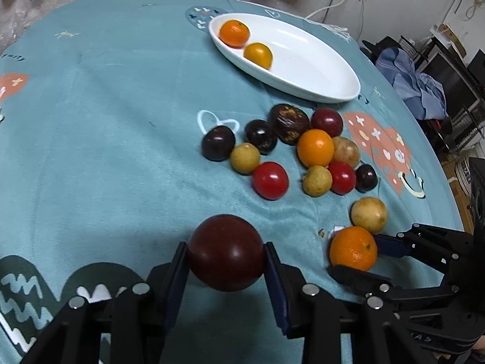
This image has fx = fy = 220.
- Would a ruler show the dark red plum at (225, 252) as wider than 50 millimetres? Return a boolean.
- False
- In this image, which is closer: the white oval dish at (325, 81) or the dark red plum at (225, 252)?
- The dark red plum.
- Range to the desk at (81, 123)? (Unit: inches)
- 6.8 inches.
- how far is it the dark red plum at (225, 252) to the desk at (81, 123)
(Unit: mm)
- 179 millimetres.
